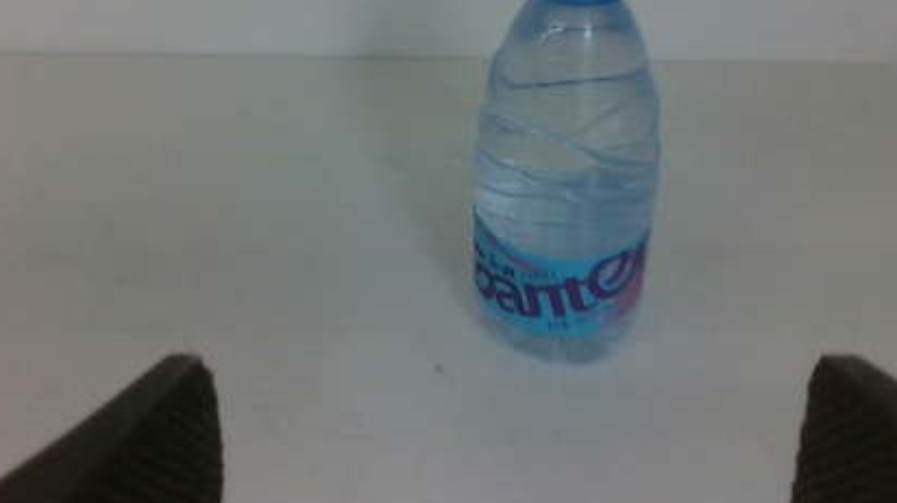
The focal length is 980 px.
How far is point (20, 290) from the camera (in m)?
0.41
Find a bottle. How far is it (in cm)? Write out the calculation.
Position in the image: (571, 114)
Endpoints: (477, 139), (658, 139)
Size in pixels = 658 - 477 = 181 px
True size: about 6.1 cm
Depth = focal length * true size / size in pixels = 980 * 6.1 / 181 = 33.0 cm
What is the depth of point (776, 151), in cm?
48.8
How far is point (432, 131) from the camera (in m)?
0.50
